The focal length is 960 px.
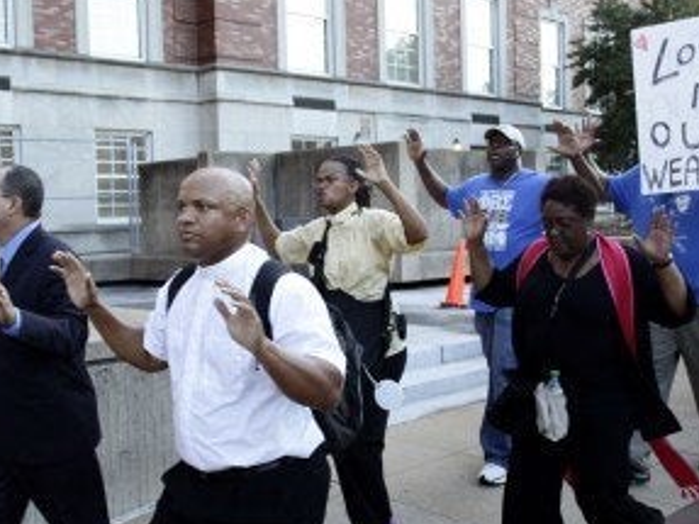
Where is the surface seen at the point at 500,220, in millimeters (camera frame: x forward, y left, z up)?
(5153, -814, 224)

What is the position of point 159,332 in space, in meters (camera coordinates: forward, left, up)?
(3.14, 0.62, -0.23)

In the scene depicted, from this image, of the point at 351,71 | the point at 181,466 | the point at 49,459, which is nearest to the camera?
the point at 181,466

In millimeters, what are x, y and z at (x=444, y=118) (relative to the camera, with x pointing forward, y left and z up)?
(22889, -2276, 3445)

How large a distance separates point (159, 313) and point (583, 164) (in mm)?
2777

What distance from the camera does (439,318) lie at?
9.57 metres

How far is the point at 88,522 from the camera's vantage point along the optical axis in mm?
3714

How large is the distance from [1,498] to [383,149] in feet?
30.8

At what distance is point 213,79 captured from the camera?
1811cm

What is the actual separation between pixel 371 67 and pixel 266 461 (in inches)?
749

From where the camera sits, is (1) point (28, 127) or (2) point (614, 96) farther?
(2) point (614, 96)

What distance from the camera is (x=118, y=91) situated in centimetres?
1728

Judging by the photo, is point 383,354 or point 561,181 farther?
point 383,354

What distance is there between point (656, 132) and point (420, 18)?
59.4 feet

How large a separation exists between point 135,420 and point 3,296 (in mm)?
2071

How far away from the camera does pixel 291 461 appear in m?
2.81

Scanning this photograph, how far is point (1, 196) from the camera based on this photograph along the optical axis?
3625mm

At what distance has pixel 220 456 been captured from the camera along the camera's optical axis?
2752mm

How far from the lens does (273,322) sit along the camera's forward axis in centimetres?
272

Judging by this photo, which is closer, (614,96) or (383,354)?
(383,354)

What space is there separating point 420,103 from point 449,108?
3.74 feet

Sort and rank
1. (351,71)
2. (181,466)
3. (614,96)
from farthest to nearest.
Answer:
(614,96), (351,71), (181,466)

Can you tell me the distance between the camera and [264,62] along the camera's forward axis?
62.1 feet
